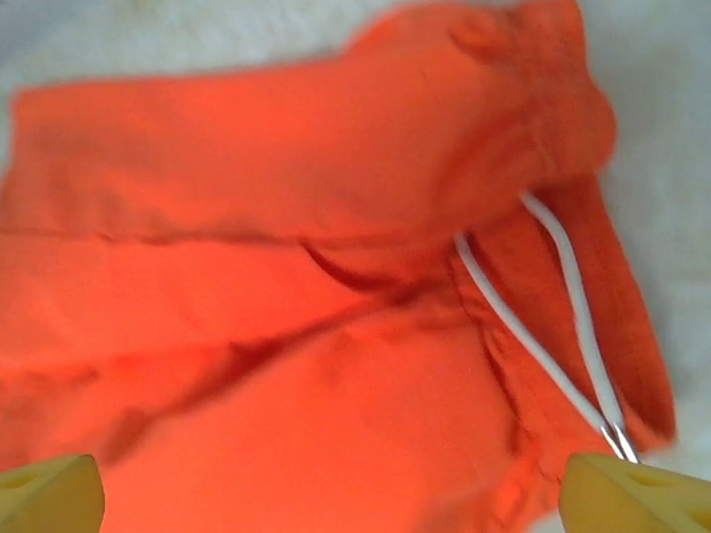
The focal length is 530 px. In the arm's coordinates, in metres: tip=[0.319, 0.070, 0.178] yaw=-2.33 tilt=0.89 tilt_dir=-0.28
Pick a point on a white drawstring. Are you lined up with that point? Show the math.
White drawstring: pixel (520, 326)
Where the gripper would land if it went straight down: (495, 464)
Gap right in the image: about 0.016 m
Gap up in the image: about 0.051 m
Image right, in the arm's axes = (cos(yaw), sin(yaw)) = (cos(-2.33), sin(-2.33)) = (-0.688, -0.725)
Image up, in the arm's axes = (-sin(yaw), cos(yaw)) = (0.725, -0.688)
Move = gap right * image right + gap up * image up = 0.016 * (-0.688, -0.725) + 0.051 * (0.725, -0.688) = (0.026, -0.047) m
Target = tip + move = (0.319, 0.070) + (0.026, -0.047) = (0.345, 0.023) m
Length of the move = sqrt(0.026^2 + (-0.047)^2) = 0.054 m
Lined up (within 0.02 m)? 0.054 >= 0.02, so no
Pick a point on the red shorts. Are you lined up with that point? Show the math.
Red shorts: pixel (302, 318)
Where the gripper would land if it went straight down: (495, 464)
Gap right in the image: about -0.085 m
Gap up in the image: about 0.067 m
Image right, in the arm's axes = (cos(yaw), sin(yaw)) = (cos(-2.33), sin(-2.33)) = (-0.688, -0.725)
Image up, in the arm's axes = (-sin(yaw), cos(yaw)) = (0.725, -0.688)
Move = gap right * image right + gap up * image up = -0.085 * (-0.688, -0.725) + 0.067 * (0.725, -0.688) = (0.107, 0.016) m
Target = tip + move = (0.319, 0.070) + (0.107, 0.016) = (0.426, 0.086) m
Length of the move = sqrt(0.107^2 + 0.016^2) = 0.108 m
Lined up (within 0.02 m)? 0.108 >= 0.02, so no
